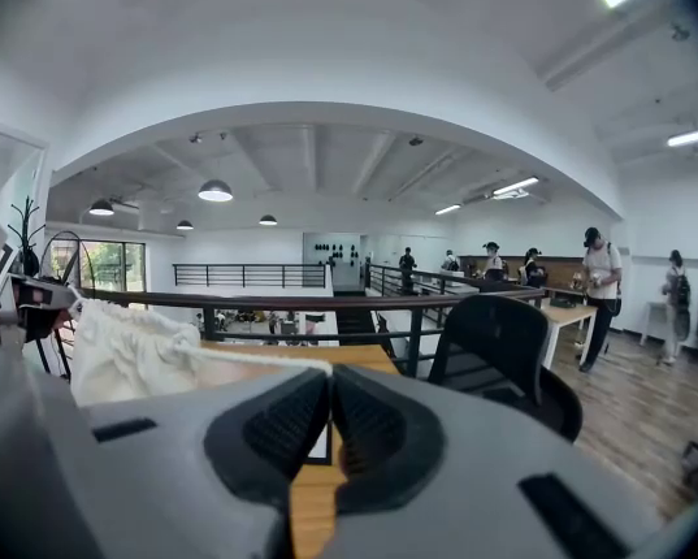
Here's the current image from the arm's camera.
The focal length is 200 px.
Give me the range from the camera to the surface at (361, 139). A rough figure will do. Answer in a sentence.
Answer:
From the viewpoint of this photo, the surface at (361, 139) is 3.4 m away.
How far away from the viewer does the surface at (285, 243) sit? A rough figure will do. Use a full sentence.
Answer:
The distance from the camera to the surface at (285, 243) comes out to 6.0 m.
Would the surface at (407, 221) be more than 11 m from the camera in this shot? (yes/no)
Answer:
No
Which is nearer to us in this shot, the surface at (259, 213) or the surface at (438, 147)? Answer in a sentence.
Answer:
Comparing the surface at (259, 213) and the surface at (438, 147), the smaller distance from the camera belongs to the surface at (438, 147).
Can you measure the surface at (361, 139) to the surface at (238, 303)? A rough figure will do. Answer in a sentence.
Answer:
Measured point to point, the surface at (361, 139) and the surface at (238, 303) are 3.9 m apart.
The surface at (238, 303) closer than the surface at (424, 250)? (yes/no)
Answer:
Yes
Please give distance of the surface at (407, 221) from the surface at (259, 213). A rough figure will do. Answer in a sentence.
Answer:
The surface at (407, 221) and the surface at (259, 213) are 4.8 m apart.
